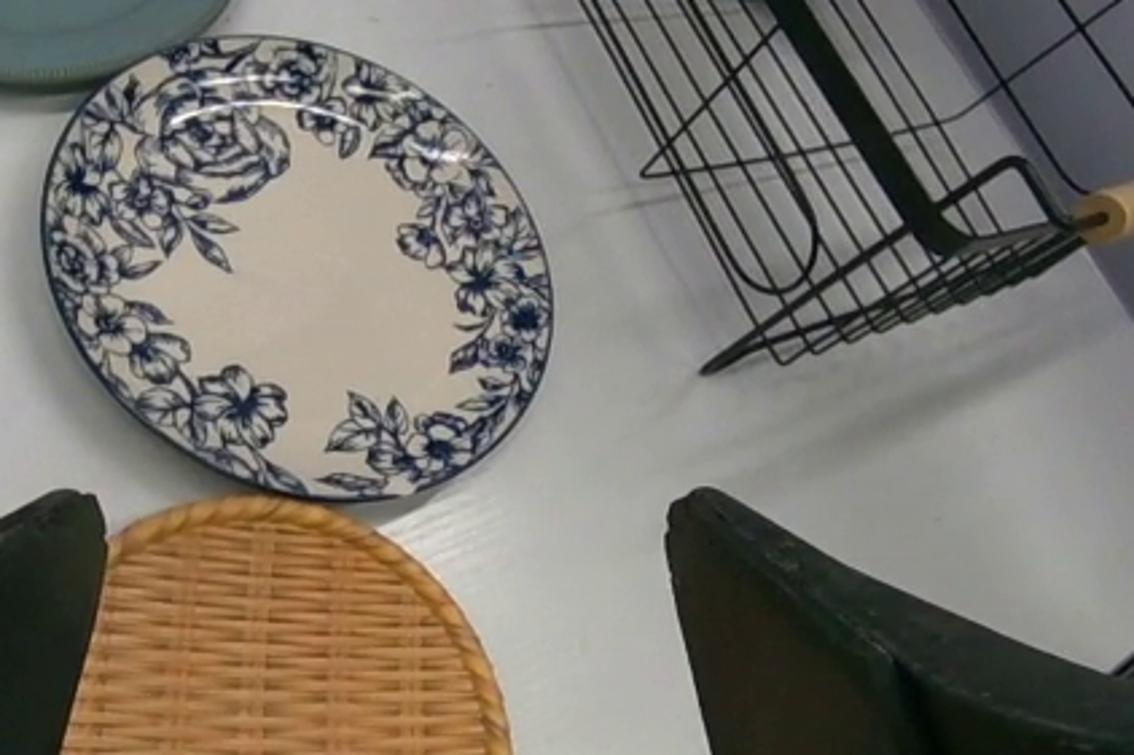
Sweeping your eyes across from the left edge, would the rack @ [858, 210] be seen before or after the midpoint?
after
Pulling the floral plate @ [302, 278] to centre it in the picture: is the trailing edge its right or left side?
left
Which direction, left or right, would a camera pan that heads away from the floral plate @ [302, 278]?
right
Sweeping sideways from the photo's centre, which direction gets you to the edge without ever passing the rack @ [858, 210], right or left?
left
